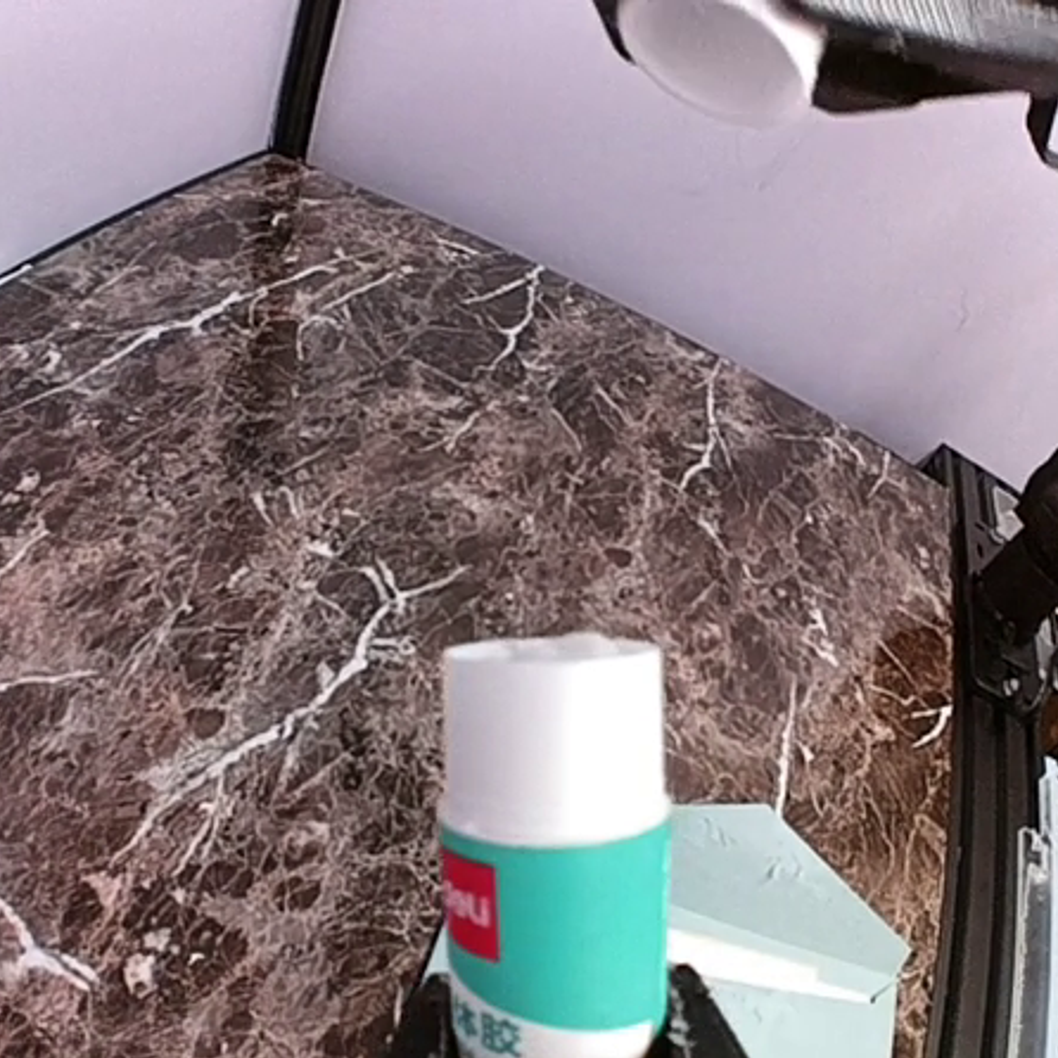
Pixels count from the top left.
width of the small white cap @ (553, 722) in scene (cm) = 1.9
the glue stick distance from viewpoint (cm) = 6.8
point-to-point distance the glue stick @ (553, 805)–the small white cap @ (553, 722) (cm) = 0.7
